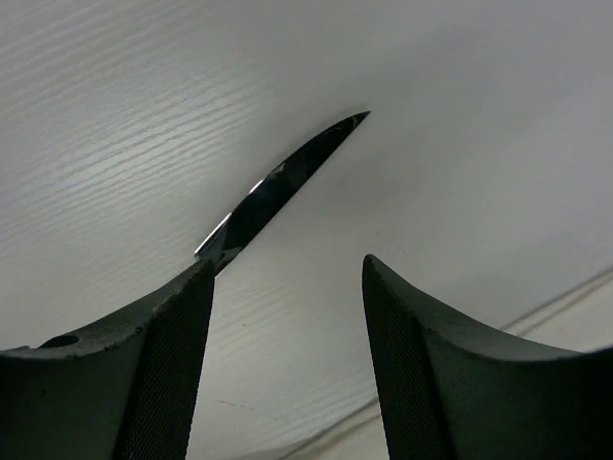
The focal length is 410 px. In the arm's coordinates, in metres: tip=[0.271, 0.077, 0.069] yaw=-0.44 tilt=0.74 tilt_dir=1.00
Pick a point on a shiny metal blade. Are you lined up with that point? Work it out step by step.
Shiny metal blade: pixel (238, 228)
Going straight down, the gripper lands at: (272, 233)
Offset right in the picture ≈ -0.017 m
Offset up in the picture ≈ 0.003 m
Picture right, in the arm's axes = (cos(yaw), sin(yaw)) = (cos(-0.44), sin(-0.44)) = (0.905, -0.426)
Picture up, in the arm's axes = (-sin(yaw), cos(yaw)) = (0.426, 0.905)
Move = offset right × picture right + offset up × picture up = -0.017 × (0.905, -0.426) + 0.003 × (0.426, 0.905) = (-0.014, 0.010) m
Target = tip + move = (0.271, 0.077) + (-0.014, 0.010) = (0.257, 0.087) m
Distance to move = √((-0.014)² + 0.010²) = 0.017 m
Lined up (within 0.02 m)? 0.017 < 0.02, so yes
